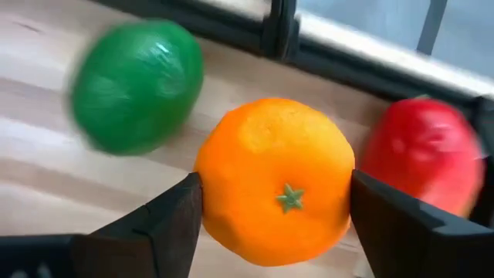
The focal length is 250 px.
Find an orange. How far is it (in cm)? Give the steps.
Position in the image: (275, 181)
Edges: (200, 176), (349, 188)
Apparent size = √((349 - 200)² + (188 - 176)²) = 149 px
Actual size ≈ 5.9 cm
Depth = focal length × actual size / apparent size = 250 × 5.9 / 149 = 9.9 cm
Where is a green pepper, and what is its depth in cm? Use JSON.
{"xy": [136, 85], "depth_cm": 13.2}
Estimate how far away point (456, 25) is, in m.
0.209
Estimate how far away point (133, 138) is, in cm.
14.1
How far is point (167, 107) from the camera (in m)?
0.143
